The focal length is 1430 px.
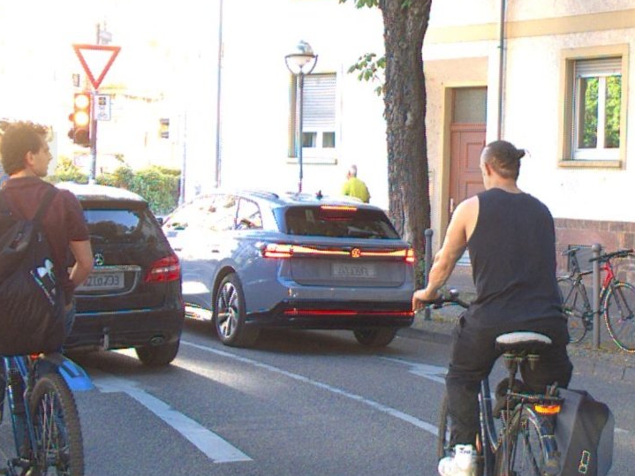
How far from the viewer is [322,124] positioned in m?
27.1

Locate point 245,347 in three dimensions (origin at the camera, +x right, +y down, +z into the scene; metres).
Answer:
(-0.70, 1.04, 14.35)

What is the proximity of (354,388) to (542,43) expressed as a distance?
12.5 m

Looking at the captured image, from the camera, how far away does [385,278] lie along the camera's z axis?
14.2 meters

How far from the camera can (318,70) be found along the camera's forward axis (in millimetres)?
26874

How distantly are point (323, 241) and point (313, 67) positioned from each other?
13373 millimetres

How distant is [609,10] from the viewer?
21539 mm

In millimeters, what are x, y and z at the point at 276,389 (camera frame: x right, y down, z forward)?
(-306, 1123, 11257)

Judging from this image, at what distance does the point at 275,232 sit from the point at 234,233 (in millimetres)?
844

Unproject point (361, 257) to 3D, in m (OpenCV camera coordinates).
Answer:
(0.44, 0.18, 14.06)

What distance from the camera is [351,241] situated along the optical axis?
46.0 ft

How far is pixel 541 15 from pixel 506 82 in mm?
1253

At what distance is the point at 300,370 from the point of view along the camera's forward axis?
12581 mm

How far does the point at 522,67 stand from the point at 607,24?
6.41 ft

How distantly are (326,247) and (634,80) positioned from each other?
8.97 metres

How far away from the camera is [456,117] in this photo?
83.5 feet

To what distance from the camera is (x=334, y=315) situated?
13802 millimetres

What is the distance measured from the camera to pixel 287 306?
13.8m
